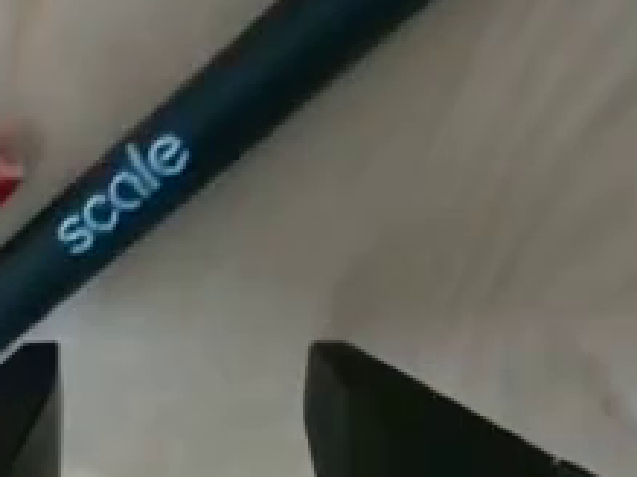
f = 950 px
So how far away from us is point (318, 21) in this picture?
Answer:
approx. 100 millimeters
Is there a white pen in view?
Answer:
no
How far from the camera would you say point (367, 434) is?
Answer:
approx. 90 millimeters
